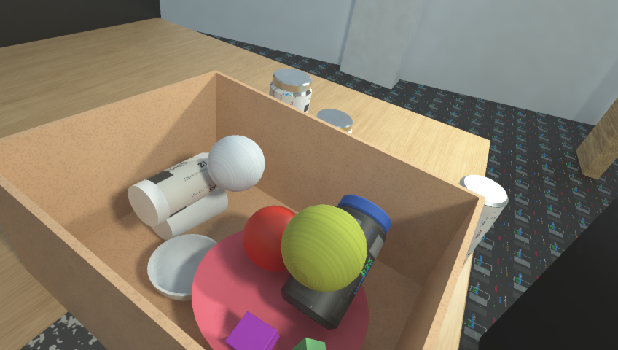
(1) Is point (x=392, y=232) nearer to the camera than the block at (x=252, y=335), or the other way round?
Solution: the block at (x=252, y=335)
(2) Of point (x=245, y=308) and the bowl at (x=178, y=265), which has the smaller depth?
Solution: point (x=245, y=308)
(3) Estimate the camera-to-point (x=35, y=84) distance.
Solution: around 28.0 inches
